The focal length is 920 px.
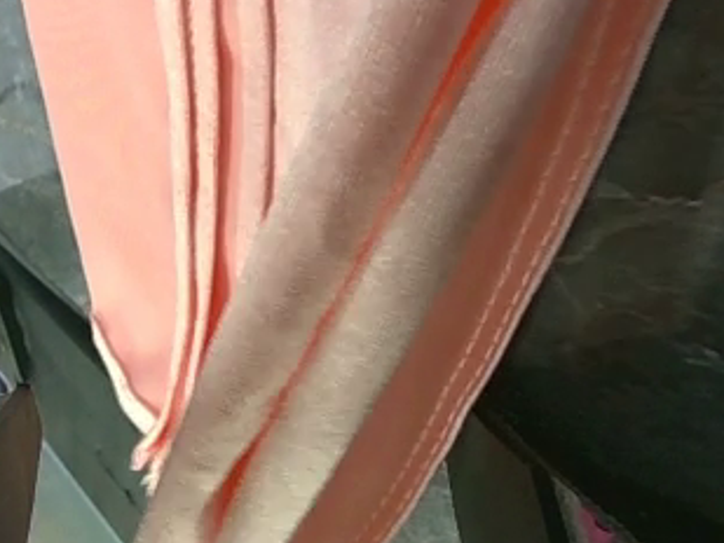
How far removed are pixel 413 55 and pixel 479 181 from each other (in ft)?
0.05

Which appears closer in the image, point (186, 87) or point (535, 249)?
point (535, 249)

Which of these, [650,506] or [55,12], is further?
[55,12]

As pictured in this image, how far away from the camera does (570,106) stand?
0.10 m

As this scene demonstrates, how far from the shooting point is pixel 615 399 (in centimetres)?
12.6

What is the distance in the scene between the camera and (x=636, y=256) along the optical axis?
0.11m

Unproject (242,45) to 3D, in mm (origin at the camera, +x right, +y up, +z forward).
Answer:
(-21, 39, 157)

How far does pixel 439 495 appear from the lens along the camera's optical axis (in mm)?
172

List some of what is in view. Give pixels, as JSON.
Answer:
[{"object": "napkin", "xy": [308, 73]}]

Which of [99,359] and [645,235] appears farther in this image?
[99,359]

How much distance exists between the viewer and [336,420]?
0.12m

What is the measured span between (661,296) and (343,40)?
0.06 metres

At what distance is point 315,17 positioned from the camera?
0.461 ft

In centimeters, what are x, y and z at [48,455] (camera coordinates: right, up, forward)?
(-16.9, -9.9, 47.7)

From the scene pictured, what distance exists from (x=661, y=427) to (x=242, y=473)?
5.6cm

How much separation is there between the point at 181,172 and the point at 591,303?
0.304 ft

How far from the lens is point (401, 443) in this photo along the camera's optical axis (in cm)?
12.5

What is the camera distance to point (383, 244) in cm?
10.8
